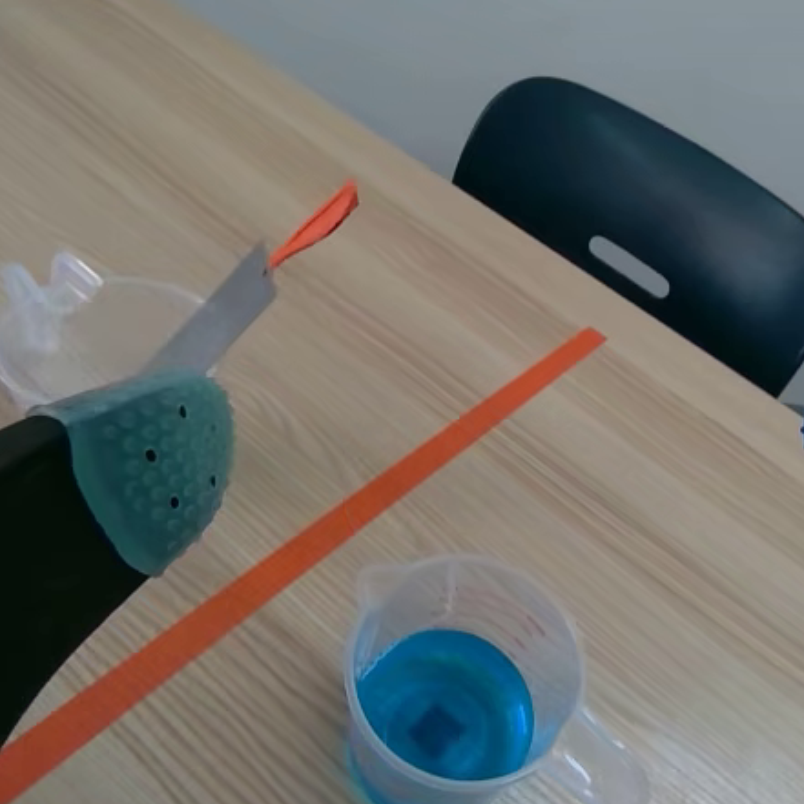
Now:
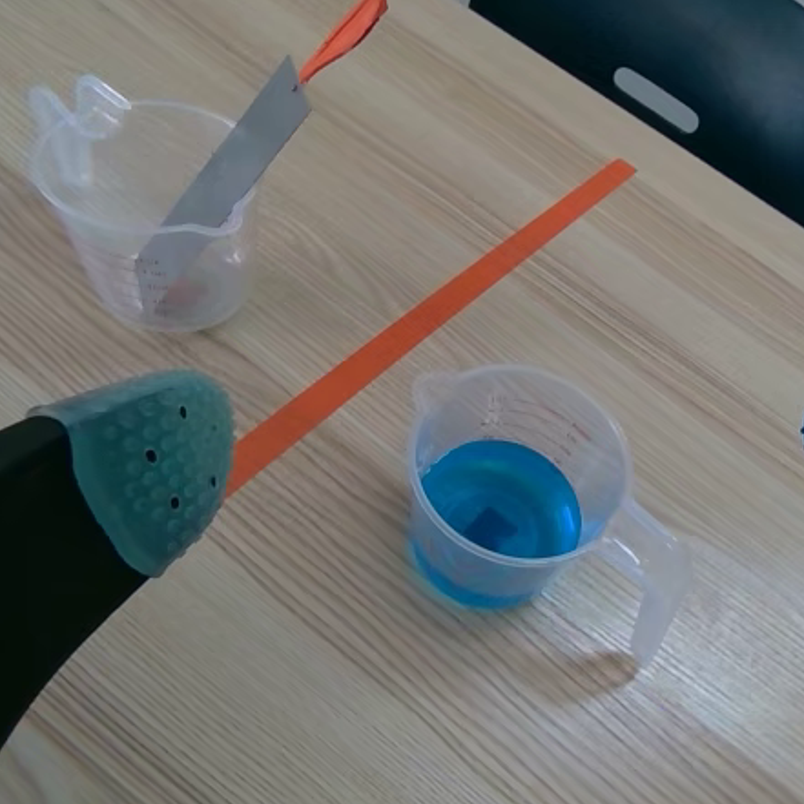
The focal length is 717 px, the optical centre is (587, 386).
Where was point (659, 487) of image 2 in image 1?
[621, 677]
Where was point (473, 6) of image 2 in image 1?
[455, 181]
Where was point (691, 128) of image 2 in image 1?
[662, 294]
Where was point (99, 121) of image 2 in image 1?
[69, 297]
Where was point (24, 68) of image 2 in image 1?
[11, 236]
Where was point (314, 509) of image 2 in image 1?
[245, 706]
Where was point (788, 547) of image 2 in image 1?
[760, 745]
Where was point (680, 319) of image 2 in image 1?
[647, 491]
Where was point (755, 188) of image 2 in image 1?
[724, 353]
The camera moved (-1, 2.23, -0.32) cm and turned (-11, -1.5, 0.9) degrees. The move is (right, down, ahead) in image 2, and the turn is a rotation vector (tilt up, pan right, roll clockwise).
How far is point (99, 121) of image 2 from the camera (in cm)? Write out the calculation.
In image 1: (69, 297)
Lens distortion: too large to triangulate
Depth ≈ 33.7 cm
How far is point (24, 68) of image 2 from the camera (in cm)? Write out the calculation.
In image 1: (11, 236)
Lens distortion: too large to triangulate
Depth ≈ 44.7 cm
